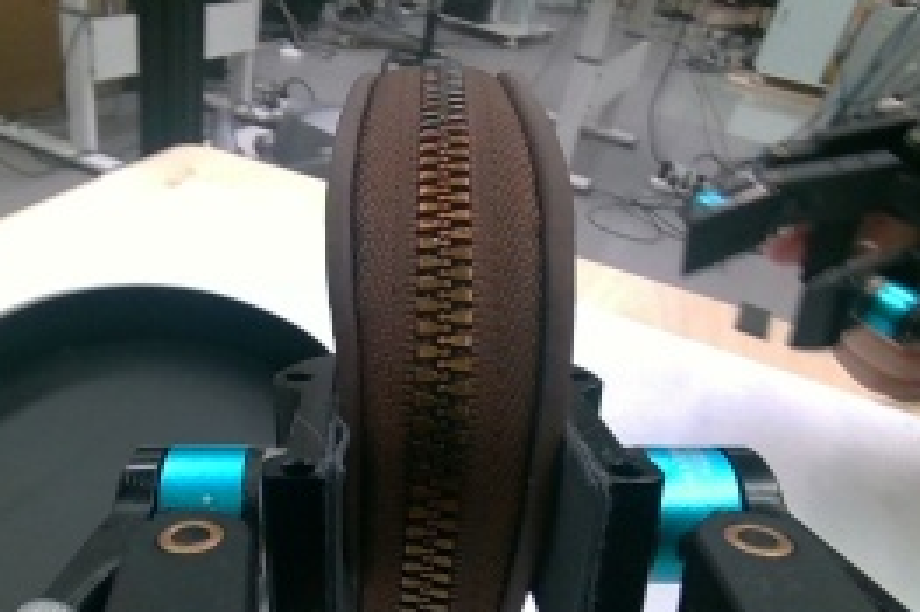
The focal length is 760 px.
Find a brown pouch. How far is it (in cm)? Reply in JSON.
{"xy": [449, 183], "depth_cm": 8.3}
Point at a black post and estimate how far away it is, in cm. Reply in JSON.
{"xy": [166, 96], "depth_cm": 124.8}
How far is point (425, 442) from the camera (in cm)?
8.5
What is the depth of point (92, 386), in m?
0.325
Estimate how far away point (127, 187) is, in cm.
53.8
